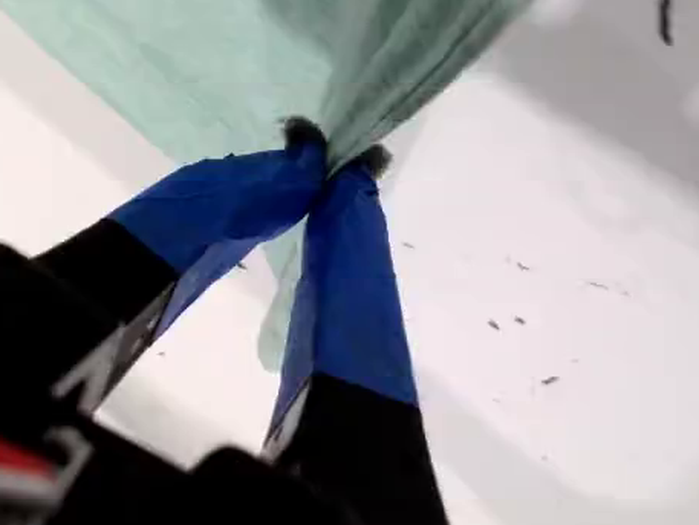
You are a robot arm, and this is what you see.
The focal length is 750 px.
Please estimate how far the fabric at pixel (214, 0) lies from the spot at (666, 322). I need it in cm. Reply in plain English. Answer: The direct distance between the fabric at pixel (214, 0) and the spot at (666, 322) works out to 15.5 cm.
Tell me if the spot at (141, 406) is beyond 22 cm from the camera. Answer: yes
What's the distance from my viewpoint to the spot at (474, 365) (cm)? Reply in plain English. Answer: The estimated depth of the spot at (474, 365) from the camera is 25.4 cm.
